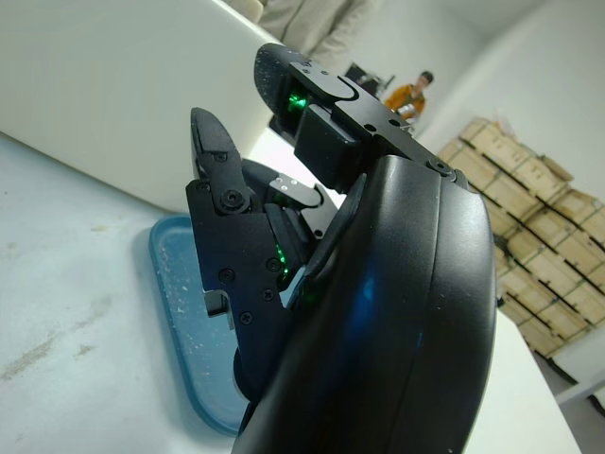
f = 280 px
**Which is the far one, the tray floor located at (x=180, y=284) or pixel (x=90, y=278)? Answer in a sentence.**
When the tray floor located at (x=180, y=284) and pixel (x=90, y=278) are compared by camera distance, the farther is the tray floor located at (x=180, y=284).

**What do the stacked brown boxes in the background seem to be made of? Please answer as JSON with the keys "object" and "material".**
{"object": "stacked brown boxes", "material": "cardboard"}

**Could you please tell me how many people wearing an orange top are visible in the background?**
One person

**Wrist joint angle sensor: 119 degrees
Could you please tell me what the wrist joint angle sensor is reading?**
The wrist joint angle sensor reads 119 degrees.

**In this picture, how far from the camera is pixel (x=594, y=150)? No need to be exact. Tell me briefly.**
In camera coordinates, pixel (x=594, y=150) has a depth of 2.7 m.

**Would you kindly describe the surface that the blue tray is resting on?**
A white, slightly scuffed tabletop

